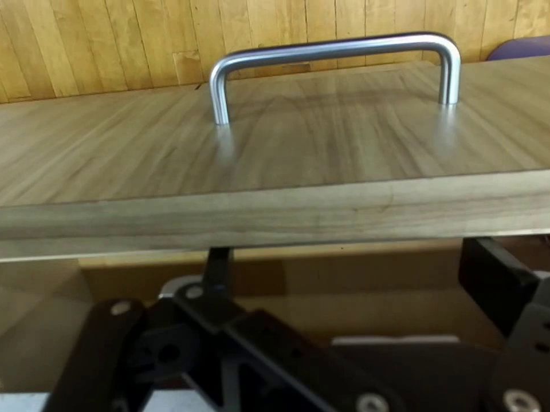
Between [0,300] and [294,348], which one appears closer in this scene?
[294,348]

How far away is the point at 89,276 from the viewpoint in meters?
0.29

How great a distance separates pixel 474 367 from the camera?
0.09 metres

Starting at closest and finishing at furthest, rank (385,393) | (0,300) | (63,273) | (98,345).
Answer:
(385,393), (98,345), (0,300), (63,273)

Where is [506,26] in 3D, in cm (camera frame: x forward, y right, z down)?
(83.0, 45.8, -35.6)

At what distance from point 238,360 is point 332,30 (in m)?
0.86

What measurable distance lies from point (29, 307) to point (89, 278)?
0.06m

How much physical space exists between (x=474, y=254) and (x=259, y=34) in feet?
2.66

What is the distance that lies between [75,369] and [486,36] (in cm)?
96.2

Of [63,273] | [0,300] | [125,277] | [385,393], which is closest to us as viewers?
[385,393]

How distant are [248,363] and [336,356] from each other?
0.02 m

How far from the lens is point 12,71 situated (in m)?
0.92

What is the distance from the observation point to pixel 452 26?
835mm

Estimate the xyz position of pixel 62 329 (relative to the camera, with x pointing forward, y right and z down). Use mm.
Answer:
(253, -129, 75)

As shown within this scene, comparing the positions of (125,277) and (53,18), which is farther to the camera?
(53,18)

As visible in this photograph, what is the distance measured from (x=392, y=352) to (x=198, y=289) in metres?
0.05

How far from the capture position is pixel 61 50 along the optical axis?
89.4cm

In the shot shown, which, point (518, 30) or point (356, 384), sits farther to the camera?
point (518, 30)

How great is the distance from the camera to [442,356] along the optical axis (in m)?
0.09

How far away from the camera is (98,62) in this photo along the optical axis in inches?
35.57

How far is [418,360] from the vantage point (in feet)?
0.29

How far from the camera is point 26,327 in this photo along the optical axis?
22.5 cm

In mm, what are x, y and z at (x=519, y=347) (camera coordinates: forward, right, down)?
(84, 48, 28)
